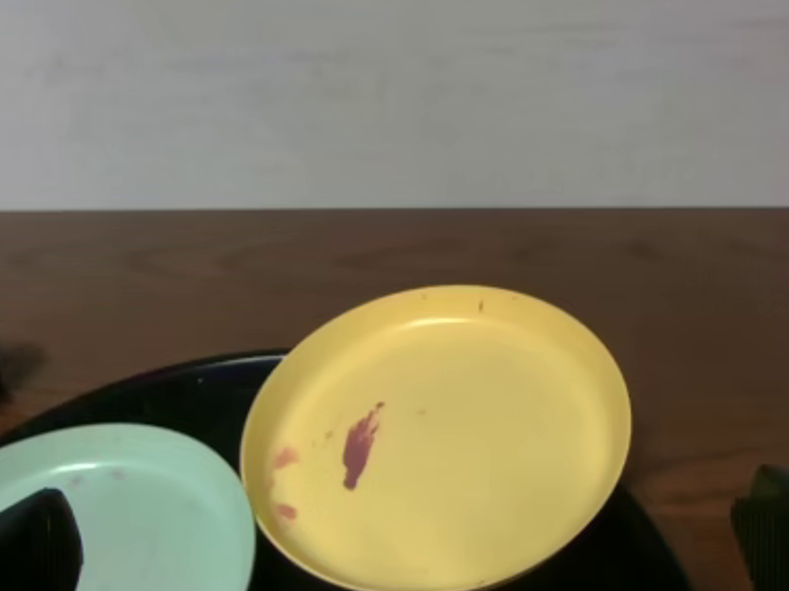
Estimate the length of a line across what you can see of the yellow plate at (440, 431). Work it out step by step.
Physical size ≈ 18.0 cm
Edge pixels: (244, 442), (627, 442)
Size in the image = 627 - 244 = 383 px
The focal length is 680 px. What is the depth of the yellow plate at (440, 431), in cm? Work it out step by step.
Distance from the camera = focal length · physical size / size in the image = 680 · 18.0 / 383 = 32.0 cm
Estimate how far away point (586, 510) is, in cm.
27.0
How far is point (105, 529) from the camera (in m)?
0.312
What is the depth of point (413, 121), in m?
0.584
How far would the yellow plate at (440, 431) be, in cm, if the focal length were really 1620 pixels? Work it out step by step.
Distance from the camera = focal length · physical size / size in the image = 1620 · 18.0 / 383 = 76.1 cm
